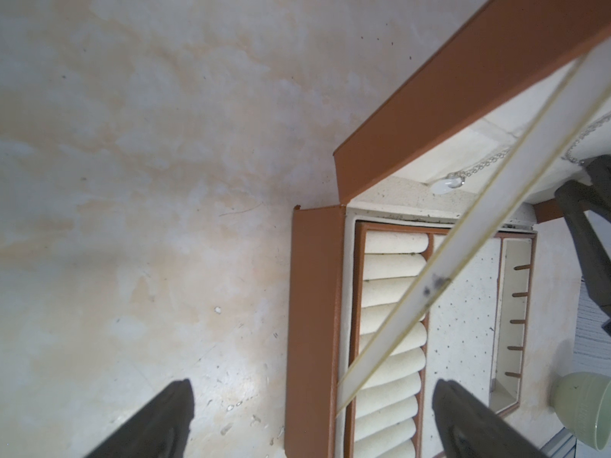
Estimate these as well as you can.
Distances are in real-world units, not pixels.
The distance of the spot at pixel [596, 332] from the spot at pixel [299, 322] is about 67.9 centimeters.
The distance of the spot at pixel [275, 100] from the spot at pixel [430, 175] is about 10.6 centimeters.
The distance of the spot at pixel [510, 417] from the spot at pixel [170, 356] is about 48.7 centimeters.
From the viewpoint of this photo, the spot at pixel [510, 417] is 37.0 centimeters away.
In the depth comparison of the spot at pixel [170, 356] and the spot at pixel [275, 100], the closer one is the spot at pixel [170, 356].
